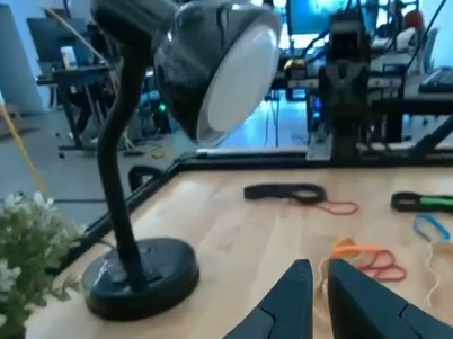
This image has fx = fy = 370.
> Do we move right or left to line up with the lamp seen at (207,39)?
Left
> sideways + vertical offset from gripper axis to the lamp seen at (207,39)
Left 6.6 centimeters, then up 8.0 centimeters
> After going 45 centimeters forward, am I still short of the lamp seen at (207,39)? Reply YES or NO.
NO
